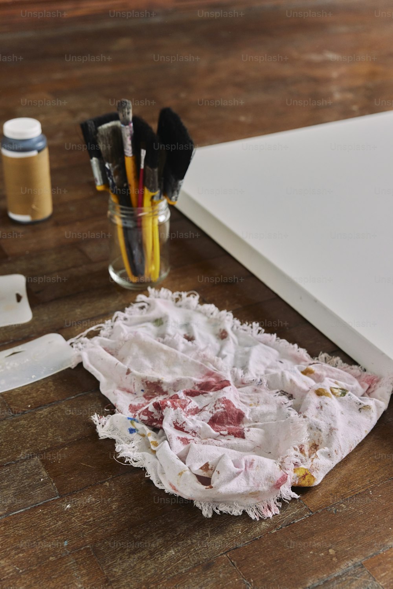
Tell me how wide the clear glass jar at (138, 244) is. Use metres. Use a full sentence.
The width of the clear glass jar at (138, 244) is 0.081 m.
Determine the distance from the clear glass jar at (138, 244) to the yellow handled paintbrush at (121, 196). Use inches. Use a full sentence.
Taking depth into account, the clear glass jar at (138, 244) and the yellow handled paintbrush at (121, 196) are 2.8 in apart.
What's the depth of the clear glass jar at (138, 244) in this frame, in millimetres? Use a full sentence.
The camera is separated from the clear glass jar at (138, 244) by 1372 mm.
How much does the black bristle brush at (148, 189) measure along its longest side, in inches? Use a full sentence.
Measured end to end, the black bristle brush at (148, 189) is approximately 8.5 in.
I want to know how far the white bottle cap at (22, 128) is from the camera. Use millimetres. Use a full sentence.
The white bottle cap at (22, 128) sits 1455 mm from the camera.
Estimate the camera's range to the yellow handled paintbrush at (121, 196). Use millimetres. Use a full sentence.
Relative to the camera, the yellow handled paintbrush at (121, 196) sits at a depth of 1346 mm.
